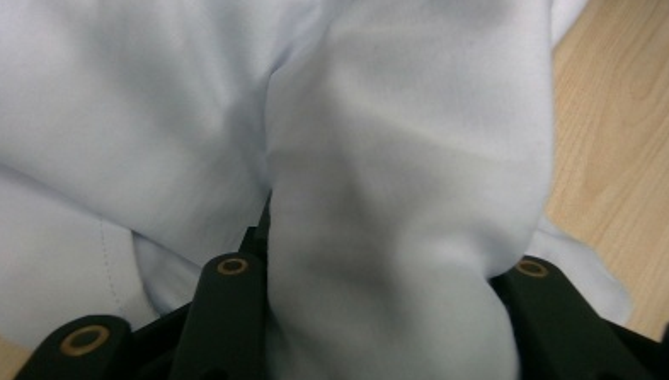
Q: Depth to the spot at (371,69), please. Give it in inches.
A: From where the picture was taken, the spot at (371,69) is about 2.8 inches away.
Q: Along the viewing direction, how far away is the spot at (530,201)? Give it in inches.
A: Seen from the camera, the spot at (530,201) lies at a depth of 2.5 inches.
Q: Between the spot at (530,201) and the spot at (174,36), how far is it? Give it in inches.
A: The segment joining the spot at (174,36) and the spot at (530,201) has a length of 3.9 inches.
